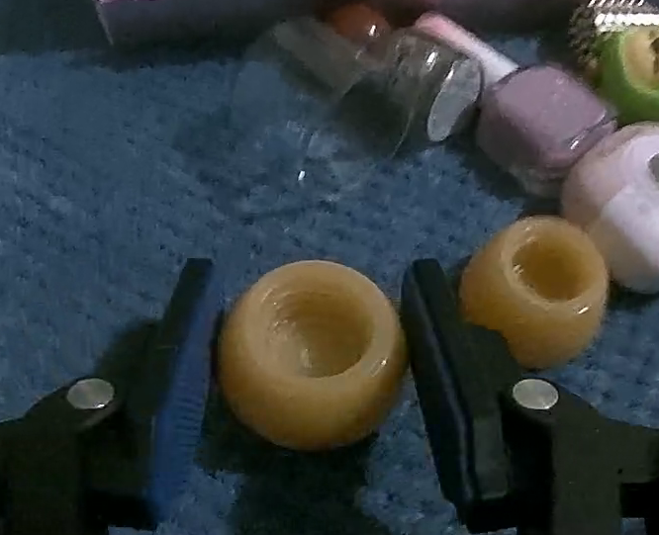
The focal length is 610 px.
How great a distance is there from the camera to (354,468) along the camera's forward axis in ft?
0.413

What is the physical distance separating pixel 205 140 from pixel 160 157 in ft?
0.048

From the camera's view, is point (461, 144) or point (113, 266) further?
point (461, 144)

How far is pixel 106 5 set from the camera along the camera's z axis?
6.90 inches

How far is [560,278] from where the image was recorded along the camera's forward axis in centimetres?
13.8

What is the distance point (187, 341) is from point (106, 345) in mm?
55

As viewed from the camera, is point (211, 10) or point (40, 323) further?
point (211, 10)

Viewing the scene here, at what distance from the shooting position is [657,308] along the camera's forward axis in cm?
14.9

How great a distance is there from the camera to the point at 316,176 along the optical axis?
6.70 inches

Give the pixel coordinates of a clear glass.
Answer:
(315, 125)

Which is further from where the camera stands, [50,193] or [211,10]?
[211,10]

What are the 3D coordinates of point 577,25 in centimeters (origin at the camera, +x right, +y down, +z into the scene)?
(9.3, -8.5, 19.9)

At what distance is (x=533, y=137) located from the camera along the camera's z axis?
16.2 centimetres

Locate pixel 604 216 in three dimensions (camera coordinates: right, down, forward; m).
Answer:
(0.069, -0.010, 0.142)

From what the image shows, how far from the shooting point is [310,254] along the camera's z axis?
0.156 m

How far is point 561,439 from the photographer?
2.82 inches

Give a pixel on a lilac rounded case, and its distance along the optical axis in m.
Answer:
[651, 209], 0.139 m

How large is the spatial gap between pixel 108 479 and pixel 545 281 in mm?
107

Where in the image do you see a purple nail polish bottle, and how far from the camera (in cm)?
[542, 115], 16.4 cm
